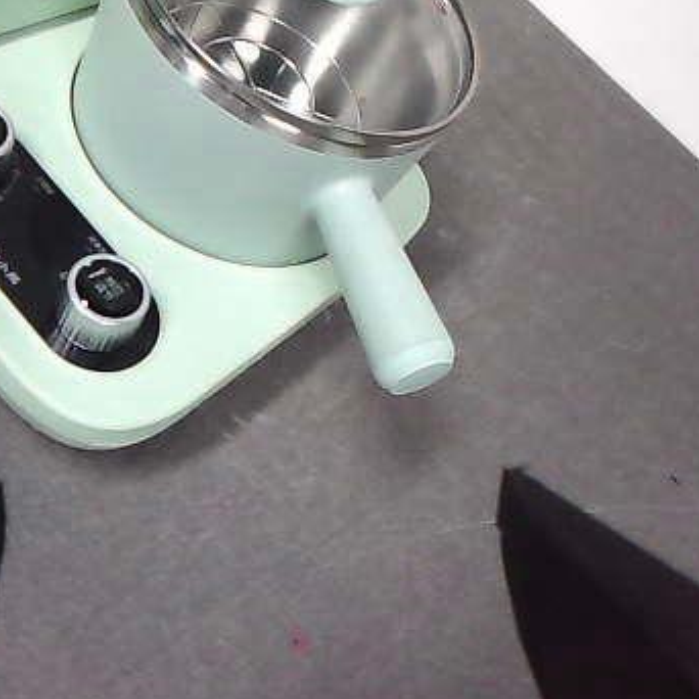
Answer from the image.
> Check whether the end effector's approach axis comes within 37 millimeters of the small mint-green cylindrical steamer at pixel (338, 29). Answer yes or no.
no
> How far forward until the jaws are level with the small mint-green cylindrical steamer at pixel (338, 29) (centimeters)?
approx. 31.3 centimeters
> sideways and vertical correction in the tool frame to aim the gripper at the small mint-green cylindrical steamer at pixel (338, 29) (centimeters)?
3.8 centimeters to the right; 2.9 centimeters up
